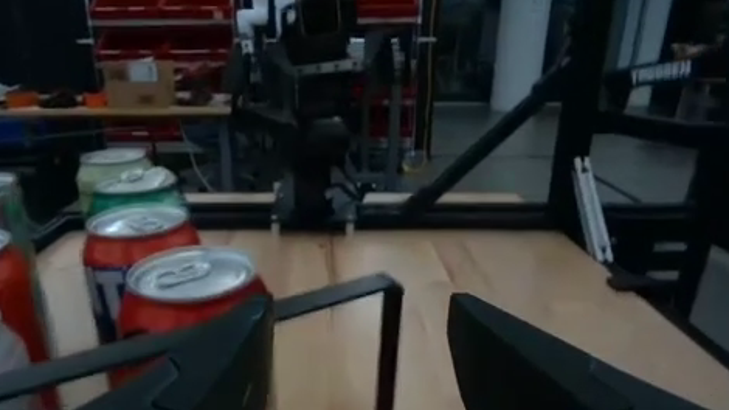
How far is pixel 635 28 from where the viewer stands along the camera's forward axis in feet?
17.28

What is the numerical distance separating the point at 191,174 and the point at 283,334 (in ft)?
9.86

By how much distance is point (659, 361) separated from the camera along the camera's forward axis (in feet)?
1.47

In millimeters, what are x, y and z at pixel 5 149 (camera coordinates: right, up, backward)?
(-2155, 334, -2834)

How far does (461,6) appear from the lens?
5177 mm

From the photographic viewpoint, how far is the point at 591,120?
0.71 meters

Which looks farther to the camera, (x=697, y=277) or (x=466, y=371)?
(x=697, y=277)

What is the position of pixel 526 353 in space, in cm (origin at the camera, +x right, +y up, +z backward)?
(2.4, -2.3, -7.7)

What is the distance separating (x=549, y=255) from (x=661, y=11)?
18.461ft

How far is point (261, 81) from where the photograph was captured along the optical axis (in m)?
0.55

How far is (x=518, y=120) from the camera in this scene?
707 mm

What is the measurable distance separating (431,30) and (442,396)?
408.6cm

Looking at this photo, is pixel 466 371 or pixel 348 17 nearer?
pixel 466 371

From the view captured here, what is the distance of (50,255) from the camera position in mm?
625

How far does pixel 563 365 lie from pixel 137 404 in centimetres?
5.8

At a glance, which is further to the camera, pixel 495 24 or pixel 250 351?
pixel 495 24

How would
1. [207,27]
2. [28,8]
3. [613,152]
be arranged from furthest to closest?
[613,152]
[28,8]
[207,27]

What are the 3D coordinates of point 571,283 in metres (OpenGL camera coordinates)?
(0.234, -0.090, -0.590)

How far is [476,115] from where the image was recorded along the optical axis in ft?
17.98

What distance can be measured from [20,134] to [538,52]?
464.2 centimetres

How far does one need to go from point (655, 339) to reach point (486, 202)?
1.184 ft

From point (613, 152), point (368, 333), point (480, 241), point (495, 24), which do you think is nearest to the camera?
point (368, 333)

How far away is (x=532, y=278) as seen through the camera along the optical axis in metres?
0.60
